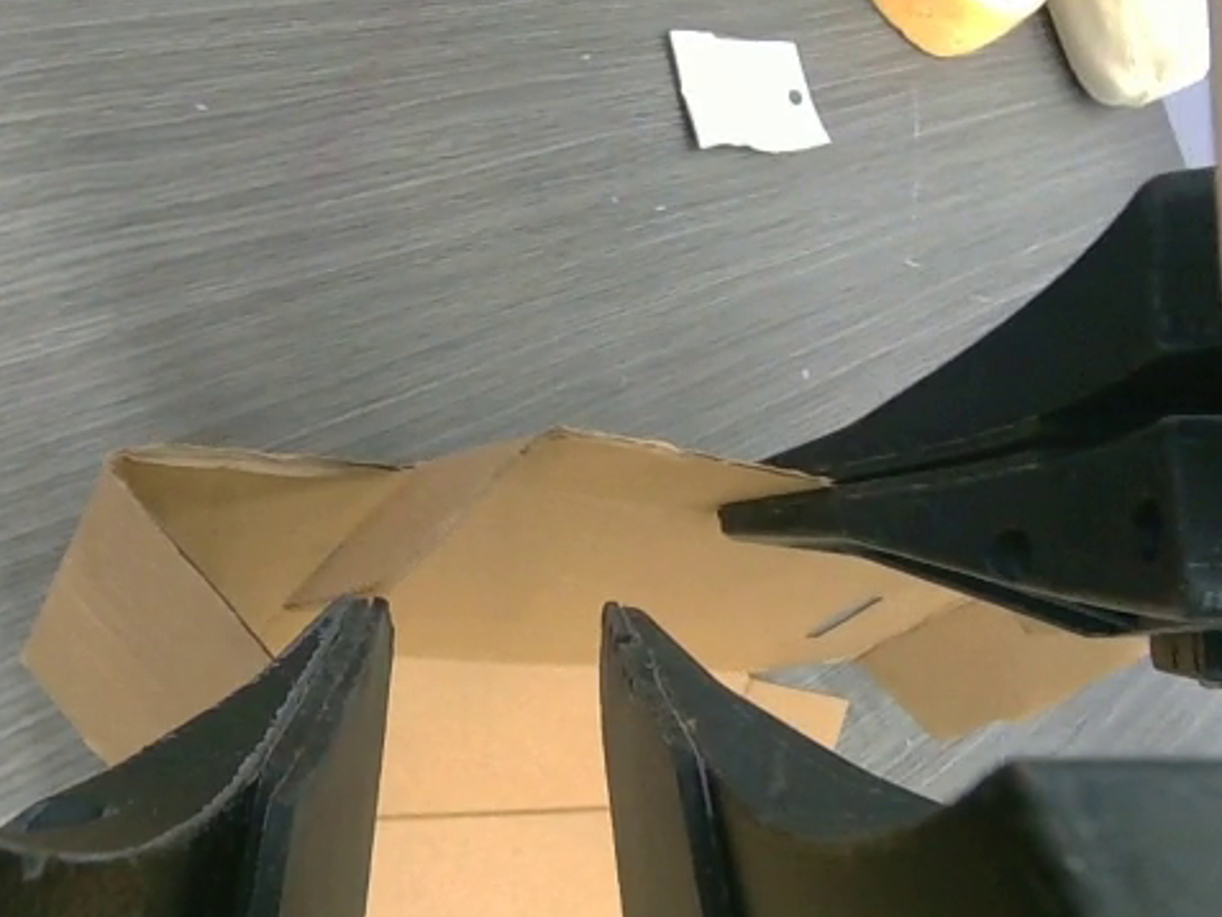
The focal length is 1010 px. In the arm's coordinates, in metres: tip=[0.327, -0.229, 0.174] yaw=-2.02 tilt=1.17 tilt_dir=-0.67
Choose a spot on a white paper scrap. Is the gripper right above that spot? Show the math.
White paper scrap: pixel (744, 88)
Spot straight below the gripper: (239, 685)
Gap right in the image: about 0.188 m
Gap up in the image: about 0.250 m
Image right, in the arm's axes = (cos(yaw), sin(yaw)) = (cos(-2.02), sin(-2.02)) = (-0.434, -0.901)
Image up, in the arm's axes = (-sin(yaw), cos(yaw)) = (0.901, -0.434)
Move = gap right * image right + gap up * image up = 0.188 * (-0.434, -0.901) + 0.250 * (0.901, -0.434) = (0.144, -0.278) m
Goal = tip + move = (0.327, -0.229) + (0.144, -0.278) = (0.471, -0.507) m
Length of the move = sqrt(0.144^2 + (-0.278)^2) = 0.313 m
Lined up (within 0.02 m)? 0.313 >= 0.02, so no
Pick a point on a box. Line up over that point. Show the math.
Box: pixel (464, 859)
Spot straight below the gripper: (239, 685)
Gap right in the image: about 0.070 m
Gap up in the image: about -0.049 m
Image right, in the arm's axes = (cos(yaw), sin(yaw)) = (cos(-2.02), sin(-2.02)) = (-0.434, -0.901)
Image up, in the arm's axes = (-sin(yaw), cos(yaw)) = (0.901, -0.434)
Move = gap right * image right + gap up * image up = 0.070 * (-0.434, -0.901) + (-0.049) * (0.901, -0.434) = (-0.075, -0.042) m
Goal = tip + move = (0.327, -0.229) + (-0.075, -0.042) = (0.252, -0.271) m
Length of the move = sqrt((-0.075)^2 + (-0.042)^2) = 0.086 m
Already lined up (within 0.02 m)? 0.086 >= 0.02, so no
